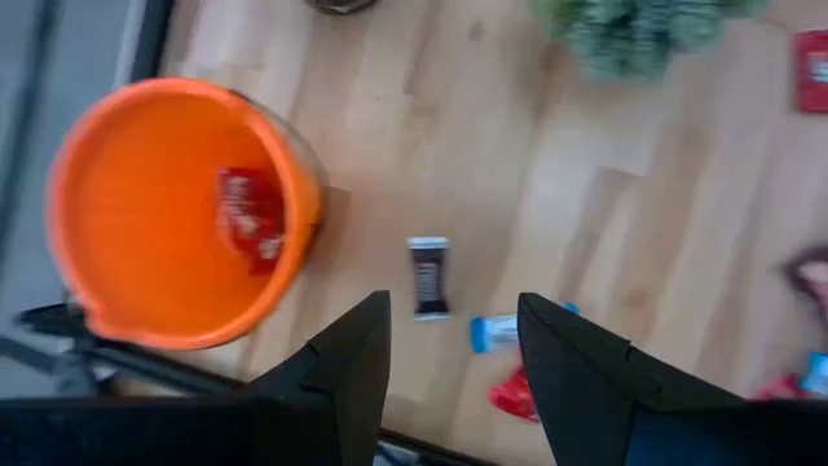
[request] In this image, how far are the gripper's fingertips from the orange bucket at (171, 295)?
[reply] 10.6 in
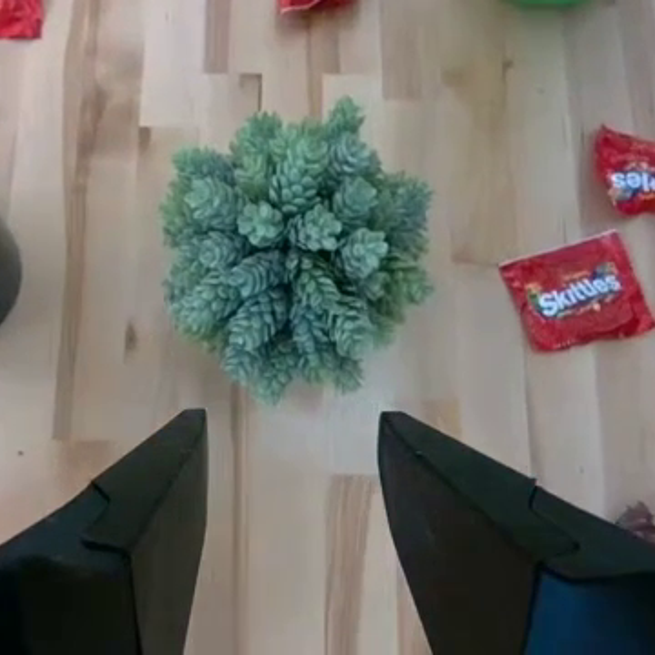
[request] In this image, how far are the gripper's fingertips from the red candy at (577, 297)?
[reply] 13.8 in
